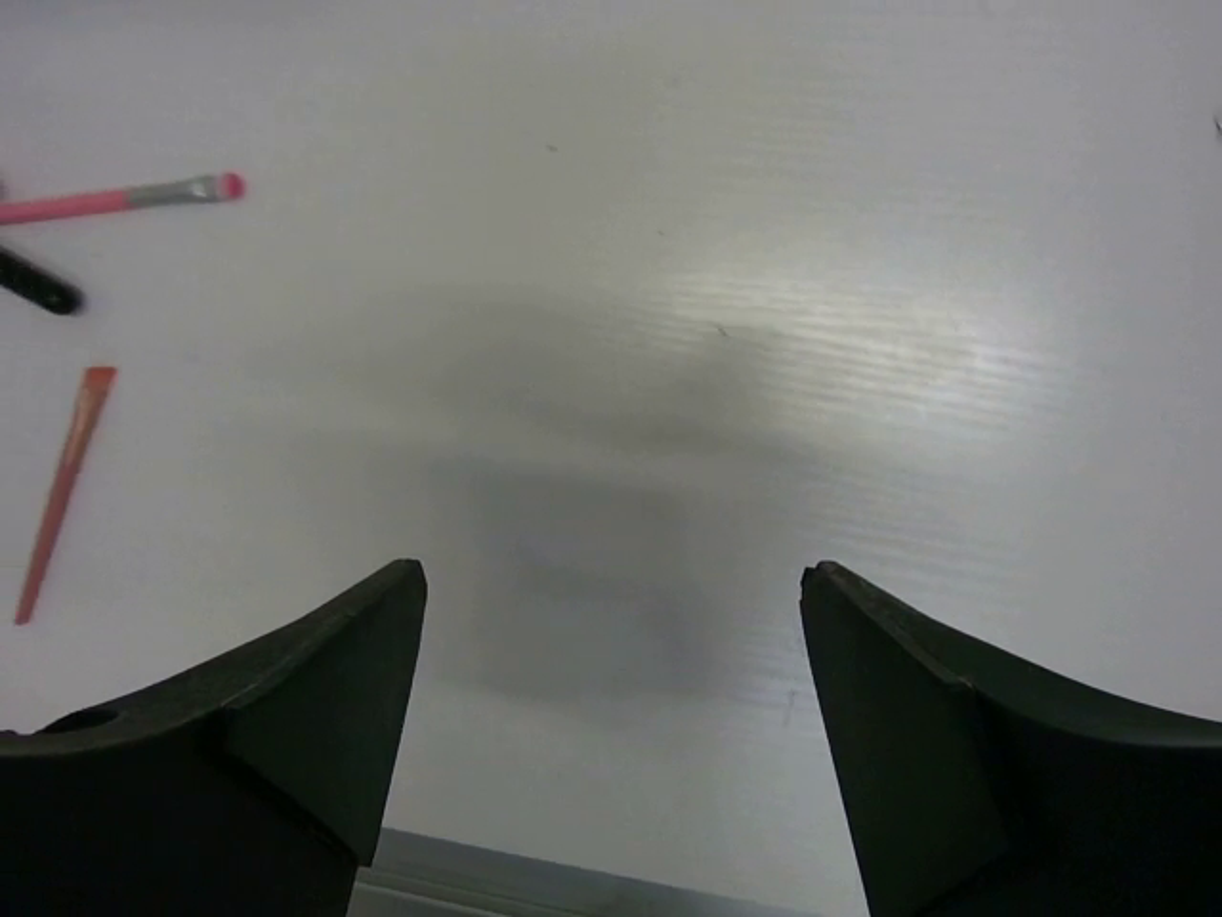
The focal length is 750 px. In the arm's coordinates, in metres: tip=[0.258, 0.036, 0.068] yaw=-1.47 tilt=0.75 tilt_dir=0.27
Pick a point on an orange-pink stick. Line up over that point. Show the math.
Orange-pink stick: at (96, 383)
Spot straight below the gripper: (659, 501)
Gap right in the image: about -0.197 m
Gap up in the image: about 0.039 m
Image right, in the arm's axes = (cos(yaw), sin(yaw)) = (cos(-1.47), sin(-1.47)) = (0.101, -0.995)
Image up, in the arm's axes = (-sin(yaw), cos(yaw)) = (0.995, 0.101)
Move = gap right * image right + gap up * image up = -0.197 * (0.101, -0.995) + 0.039 * (0.995, 0.101) = (0.019, 0.200) m
Target = tip + move = (0.258, 0.036) + (0.019, 0.200) = (0.277, 0.236) m
Length of the move = sqrt(0.019^2 + 0.200^2) = 0.201 m
Lined up already (within 0.02 m)? 0.201 >= 0.02, so no
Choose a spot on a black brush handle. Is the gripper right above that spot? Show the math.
Black brush handle: at (23, 277)
Spot straight below the gripper: (659, 501)
Gap right in the image: about -0.212 m
Gap up in the image: about 0.075 m
Image right, in the arm's axes = (cos(yaw), sin(yaw)) = (cos(-1.47), sin(-1.47)) = (0.101, -0.995)
Image up, in the arm's axes = (-sin(yaw), cos(yaw)) = (0.995, 0.101)
Move = gap right * image right + gap up * image up = -0.212 * (0.101, -0.995) + 0.075 * (0.995, 0.101) = (0.053, 0.219) m
Target = tip + move = (0.258, 0.036) + (0.053, 0.219) = (0.311, 0.255) m
Length of the move = sqrt(0.053^2 + 0.219^2) = 0.225 m
Lined up (within 0.02 m)? 0.225 >= 0.02, so no
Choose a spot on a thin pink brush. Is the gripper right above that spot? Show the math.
Thin pink brush: at (226, 186)
Spot straight below the gripper: (659, 501)
Gap right in the image: about -0.140 m
Gap up in the image: about 0.103 m
Image right, in the arm's axes = (cos(yaw), sin(yaw)) = (cos(-1.47), sin(-1.47)) = (0.101, -0.995)
Image up, in the arm's axes = (-sin(yaw), cos(yaw)) = (0.995, 0.101)
Move = gap right * image right + gap up * image up = -0.140 * (0.101, -0.995) + 0.103 * (0.995, 0.101) = (0.088, 0.150) m
Target = tip + move = (0.258, 0.036) + (0.088, 0.150) = (0.346, 0.186) m
Length of the move = sqrt(0.088^2 + 0.150^2) = 0.174 m
Lined up (within 0.02 m)? 0.174 >= 0.02, so no
